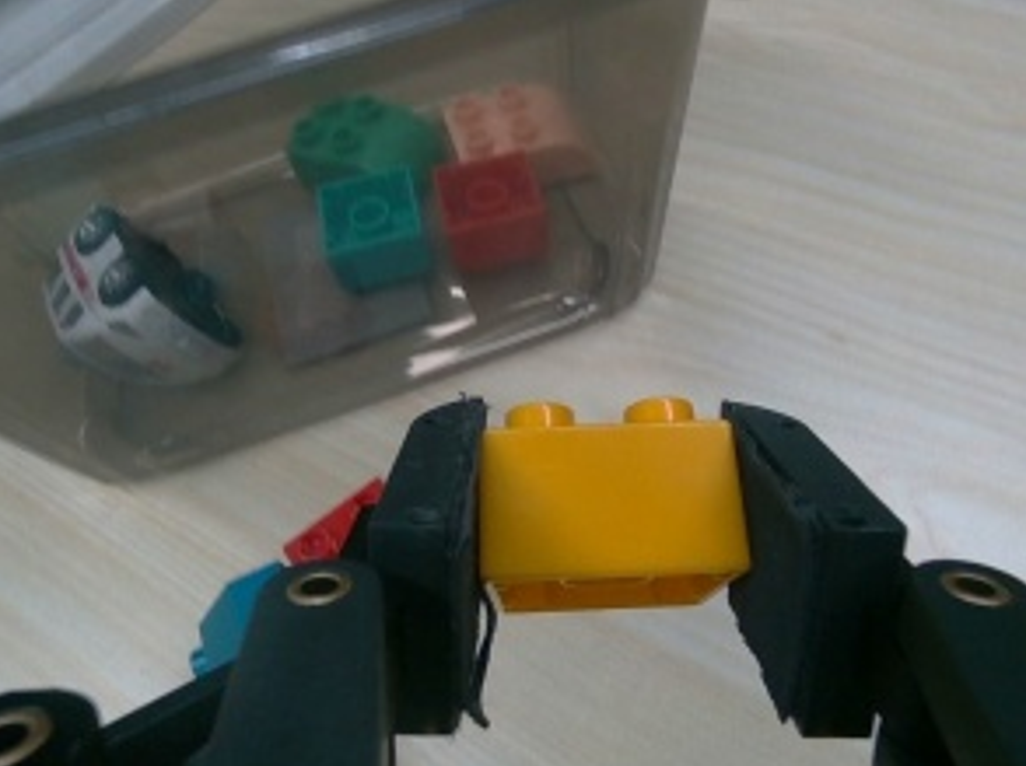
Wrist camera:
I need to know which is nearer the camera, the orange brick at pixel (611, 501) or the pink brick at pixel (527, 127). orange brick
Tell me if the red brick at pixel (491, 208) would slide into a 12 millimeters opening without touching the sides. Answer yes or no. no
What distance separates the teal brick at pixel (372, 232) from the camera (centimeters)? 17
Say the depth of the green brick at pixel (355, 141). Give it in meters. 0.15
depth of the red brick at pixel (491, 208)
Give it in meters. 0.18
